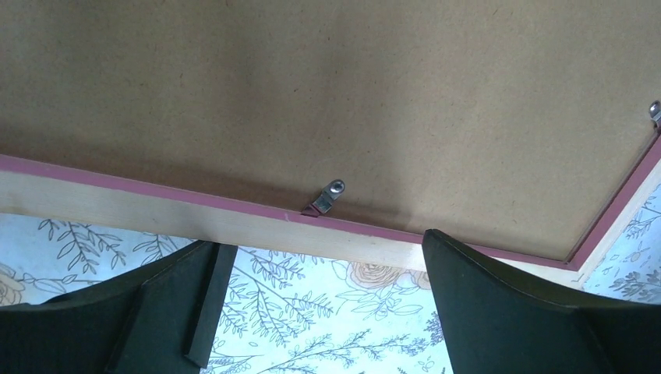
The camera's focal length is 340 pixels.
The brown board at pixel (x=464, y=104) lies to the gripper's right.
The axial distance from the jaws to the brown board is five centimetres.
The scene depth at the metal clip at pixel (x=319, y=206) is fifteen centimetres.
